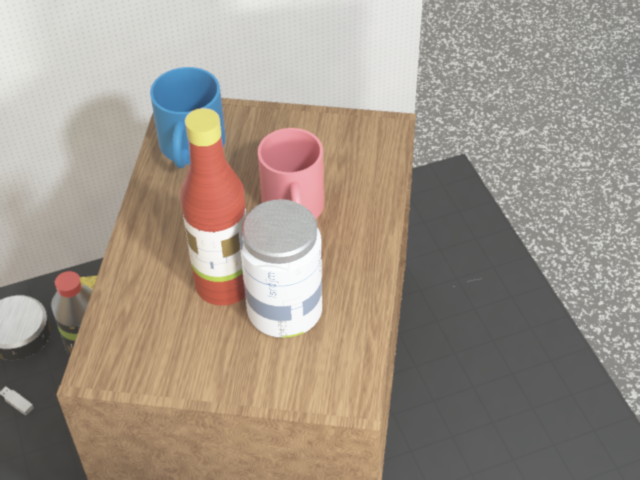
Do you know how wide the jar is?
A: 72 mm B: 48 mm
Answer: A
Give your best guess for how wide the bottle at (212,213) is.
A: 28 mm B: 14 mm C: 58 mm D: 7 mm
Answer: C
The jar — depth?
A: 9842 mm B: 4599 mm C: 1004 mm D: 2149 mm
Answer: C
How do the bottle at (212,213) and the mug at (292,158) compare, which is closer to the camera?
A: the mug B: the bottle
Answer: B
